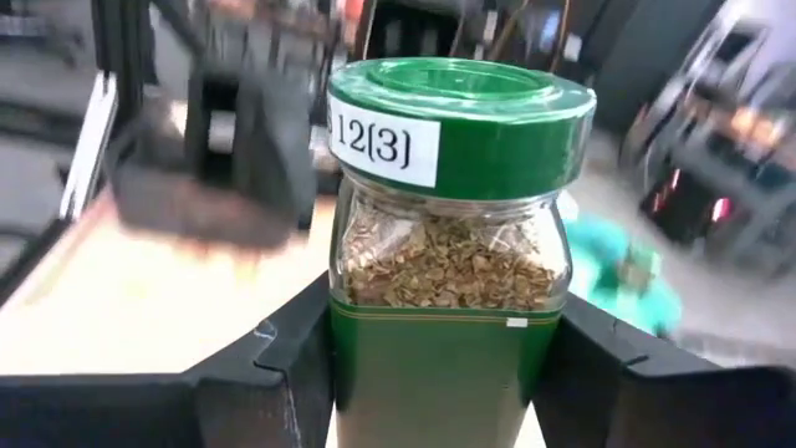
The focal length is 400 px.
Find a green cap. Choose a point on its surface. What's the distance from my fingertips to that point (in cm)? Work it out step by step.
Where the fingertips would meet: at (436, 290), depth ≈ 10.9 cm
Green cap: at (465, 130), depth ≈ 5.8 cm
Forward = object depth - fingertip depth = 5.8 - 10.9 = -5.1 cm
Right of the fingertips ≈ -0.1 cm
Down from the fingertips ≈ -3.2 cm
Total distance = √(forward² + right² + down²) = √((-5.1)² + (-0.1)² + (-3.2)²) = 6.0 cm
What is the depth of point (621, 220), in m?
3.274
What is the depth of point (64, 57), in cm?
255.1
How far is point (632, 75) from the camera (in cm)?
380.0
